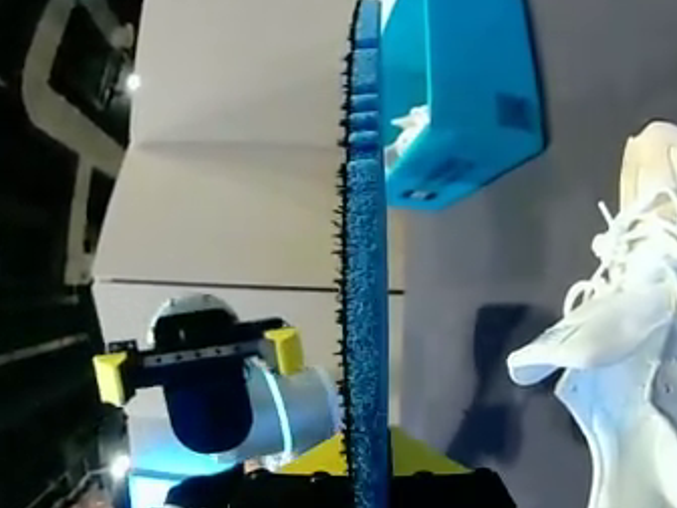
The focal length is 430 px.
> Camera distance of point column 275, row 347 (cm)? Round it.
24cm
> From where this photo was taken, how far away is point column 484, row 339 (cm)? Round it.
56cm
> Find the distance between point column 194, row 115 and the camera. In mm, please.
1934mm
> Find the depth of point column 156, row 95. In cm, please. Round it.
188cm
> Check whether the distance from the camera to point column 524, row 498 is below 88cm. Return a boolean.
true
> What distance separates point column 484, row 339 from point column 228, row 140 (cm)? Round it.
175cm
